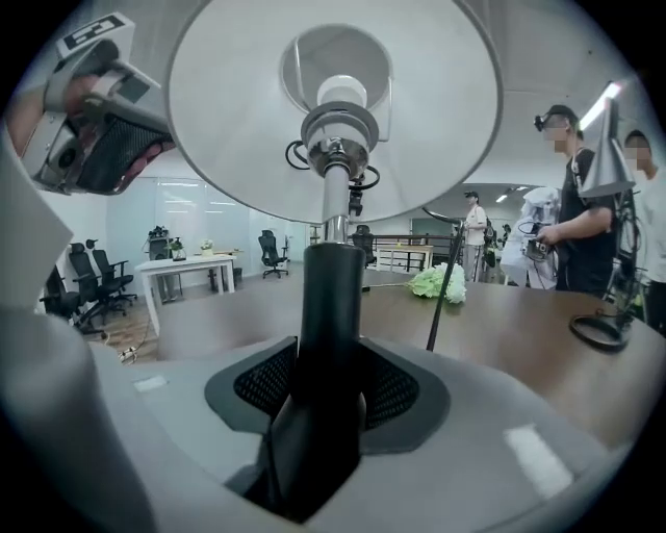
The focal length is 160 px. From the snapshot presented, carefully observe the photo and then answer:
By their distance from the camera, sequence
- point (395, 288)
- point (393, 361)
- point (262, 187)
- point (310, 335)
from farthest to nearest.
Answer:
1. point (395, 288)
2. point (262, 187)
3. point (310, 335)
4. point (393, 361)

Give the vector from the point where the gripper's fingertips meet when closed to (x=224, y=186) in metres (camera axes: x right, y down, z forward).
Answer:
(-0.098, -0.128, 0.021)

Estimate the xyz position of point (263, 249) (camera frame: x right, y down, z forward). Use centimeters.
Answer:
(-166.1, -33.8, 365.8)

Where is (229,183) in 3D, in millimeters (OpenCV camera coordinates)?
(-101, -78, 129)

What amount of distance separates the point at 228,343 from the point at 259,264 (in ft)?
14.153

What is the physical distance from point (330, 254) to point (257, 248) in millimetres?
4444

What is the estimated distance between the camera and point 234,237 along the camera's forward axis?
354.2cm

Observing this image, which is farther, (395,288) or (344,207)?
(395,288)

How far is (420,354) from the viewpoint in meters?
0.070

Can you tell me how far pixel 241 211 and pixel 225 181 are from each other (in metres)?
4.325

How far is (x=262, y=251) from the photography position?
3.765 metres

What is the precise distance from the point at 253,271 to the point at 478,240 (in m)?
4.939

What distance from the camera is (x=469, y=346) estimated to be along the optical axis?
0.158 m

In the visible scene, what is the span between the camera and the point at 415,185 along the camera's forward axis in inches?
5.54

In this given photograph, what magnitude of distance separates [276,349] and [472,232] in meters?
3.171

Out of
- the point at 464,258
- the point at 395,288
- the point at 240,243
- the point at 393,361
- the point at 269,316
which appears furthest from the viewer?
the point at 240,243

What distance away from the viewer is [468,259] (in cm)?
216.4

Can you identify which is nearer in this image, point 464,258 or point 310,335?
point 310,335

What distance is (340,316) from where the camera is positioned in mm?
83

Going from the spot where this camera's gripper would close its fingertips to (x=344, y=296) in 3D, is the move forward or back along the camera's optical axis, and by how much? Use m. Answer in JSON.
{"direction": "back", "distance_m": 0.023}

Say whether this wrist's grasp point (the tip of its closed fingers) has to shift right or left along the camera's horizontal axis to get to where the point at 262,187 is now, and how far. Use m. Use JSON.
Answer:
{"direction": "left", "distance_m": 0.063}

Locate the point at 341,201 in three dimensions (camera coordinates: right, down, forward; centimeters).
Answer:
(0.7, -4.0, 9.8)

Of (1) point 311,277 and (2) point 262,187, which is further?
(2) point 262,187

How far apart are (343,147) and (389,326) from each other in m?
0.249

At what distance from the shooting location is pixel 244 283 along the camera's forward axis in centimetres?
315.5

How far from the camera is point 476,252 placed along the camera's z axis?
81.89 inches

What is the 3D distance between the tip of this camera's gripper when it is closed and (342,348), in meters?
0.028
